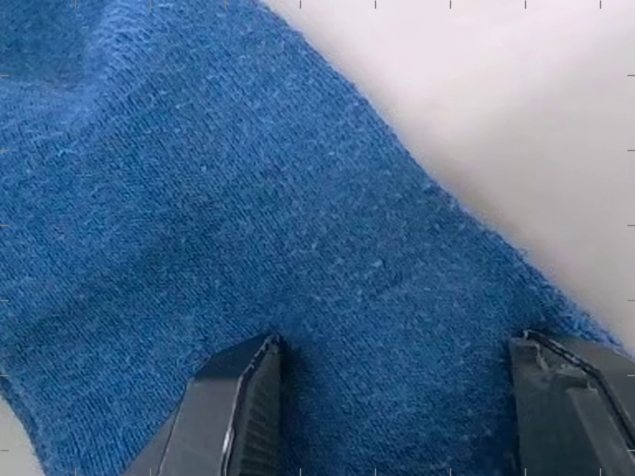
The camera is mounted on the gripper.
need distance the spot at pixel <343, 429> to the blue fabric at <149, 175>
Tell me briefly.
approx 5.2 cm
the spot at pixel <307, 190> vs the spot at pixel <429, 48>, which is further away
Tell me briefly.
That's the spot at pixel <429, 48>.
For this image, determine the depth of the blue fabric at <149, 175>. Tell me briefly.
Depth: 10.8 cm.
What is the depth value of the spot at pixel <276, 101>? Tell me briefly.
Maybe 11.1 cm.
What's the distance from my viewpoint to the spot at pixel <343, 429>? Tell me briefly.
The camera is 8.9 cm from the spot at pixel <343, 429>.
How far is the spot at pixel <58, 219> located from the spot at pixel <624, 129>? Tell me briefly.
Just about 9.9 cm.
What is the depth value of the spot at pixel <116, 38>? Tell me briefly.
Somewhere near 11.7 cm.
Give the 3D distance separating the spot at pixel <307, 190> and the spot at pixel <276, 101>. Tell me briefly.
It comes to 1.7 cm.
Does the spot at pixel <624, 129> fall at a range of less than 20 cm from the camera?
Yes.
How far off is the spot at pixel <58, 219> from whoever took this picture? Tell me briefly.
Its depth is about 10.6 cm.
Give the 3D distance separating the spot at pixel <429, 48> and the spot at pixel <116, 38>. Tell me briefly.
My estimate is 5.9 cm.
